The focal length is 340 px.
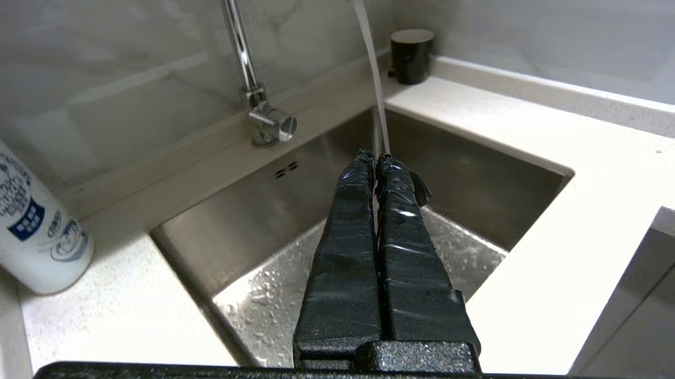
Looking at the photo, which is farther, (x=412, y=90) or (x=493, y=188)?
(x=412, y=90)

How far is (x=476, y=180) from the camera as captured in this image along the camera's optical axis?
0.636 meters

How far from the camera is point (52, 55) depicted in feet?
1.428

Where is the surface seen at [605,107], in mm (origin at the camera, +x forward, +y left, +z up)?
(570, -446, 149)

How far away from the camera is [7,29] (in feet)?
1.312

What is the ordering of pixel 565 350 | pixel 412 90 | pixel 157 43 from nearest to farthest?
1. pixel 565 350
2. pixel 157 43
3. pixel 412 90

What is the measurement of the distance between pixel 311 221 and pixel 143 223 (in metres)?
0.328

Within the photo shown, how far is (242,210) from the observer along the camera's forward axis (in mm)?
605

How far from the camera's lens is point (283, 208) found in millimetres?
672

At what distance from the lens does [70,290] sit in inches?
16.64

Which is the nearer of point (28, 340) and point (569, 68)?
point (28, 340)

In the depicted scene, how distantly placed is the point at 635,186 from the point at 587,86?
0.722 feet

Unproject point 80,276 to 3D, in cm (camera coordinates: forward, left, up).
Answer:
(43.7, 33.4, -10.3)

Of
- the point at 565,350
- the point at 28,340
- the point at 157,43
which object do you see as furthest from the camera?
the point at 157,43

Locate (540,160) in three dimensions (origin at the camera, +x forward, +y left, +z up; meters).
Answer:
(0.529, -0.311, 0.055)

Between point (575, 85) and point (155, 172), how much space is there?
0.742 meters

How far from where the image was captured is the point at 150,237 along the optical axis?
0.482m

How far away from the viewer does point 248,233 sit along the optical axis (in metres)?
0.634

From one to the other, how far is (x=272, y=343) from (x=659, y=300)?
59.8 cm

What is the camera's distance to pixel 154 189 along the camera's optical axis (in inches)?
22.34

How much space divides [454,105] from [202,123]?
1.573 feet

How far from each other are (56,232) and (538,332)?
54.1cm

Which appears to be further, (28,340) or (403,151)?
(403,151)
